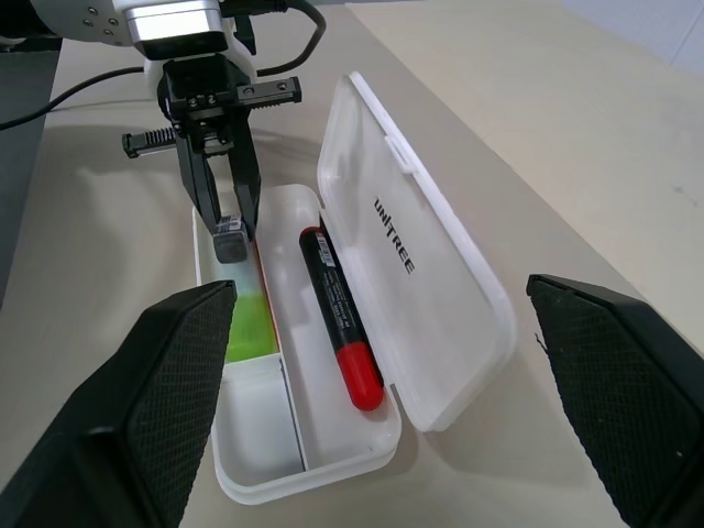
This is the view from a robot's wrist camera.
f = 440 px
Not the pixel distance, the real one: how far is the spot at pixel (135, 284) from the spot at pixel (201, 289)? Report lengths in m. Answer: Around 0.187 m.
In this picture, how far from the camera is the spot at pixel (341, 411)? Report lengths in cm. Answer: Around 20.8 cm.
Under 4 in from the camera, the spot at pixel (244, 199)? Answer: No.
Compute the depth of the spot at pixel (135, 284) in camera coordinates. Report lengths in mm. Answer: Around 253 mm.
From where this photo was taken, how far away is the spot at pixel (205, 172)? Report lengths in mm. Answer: Around 253 mm.
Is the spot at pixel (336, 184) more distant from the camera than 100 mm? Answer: Yes.
